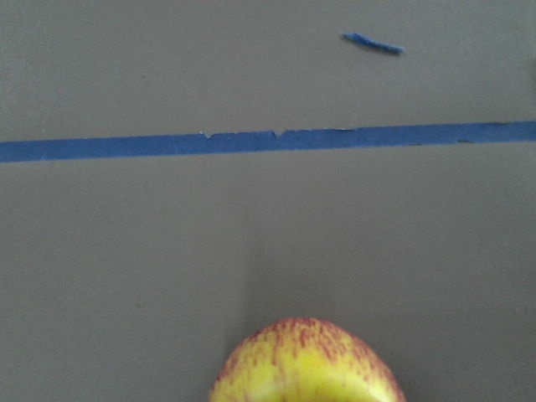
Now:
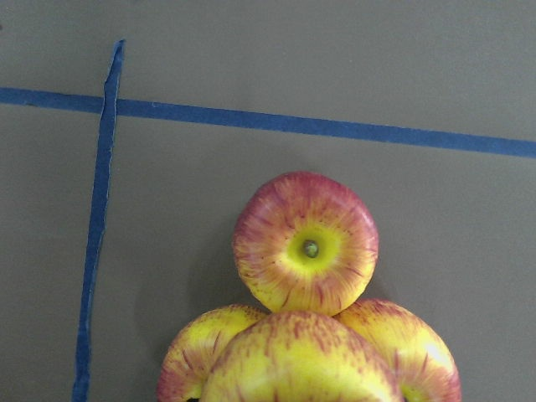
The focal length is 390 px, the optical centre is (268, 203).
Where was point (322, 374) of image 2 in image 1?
moved
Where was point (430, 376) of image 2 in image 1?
out of view
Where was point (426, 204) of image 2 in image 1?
out of view
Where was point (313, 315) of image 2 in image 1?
moved
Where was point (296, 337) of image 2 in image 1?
moved
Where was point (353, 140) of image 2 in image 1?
out of view
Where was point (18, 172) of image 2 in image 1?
[467, 228]
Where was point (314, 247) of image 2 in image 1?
out of view
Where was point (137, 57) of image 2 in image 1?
out of view
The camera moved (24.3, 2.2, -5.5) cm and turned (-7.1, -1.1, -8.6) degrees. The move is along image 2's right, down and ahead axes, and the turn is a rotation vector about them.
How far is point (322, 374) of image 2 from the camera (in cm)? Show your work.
Match in image 1: it moved, so can't triangulate
Estimated depth: about 13.0 cm
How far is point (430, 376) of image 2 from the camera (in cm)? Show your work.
Match in image 1: out of view, so can't triangulate
Estimated depth: about 17.2 cm
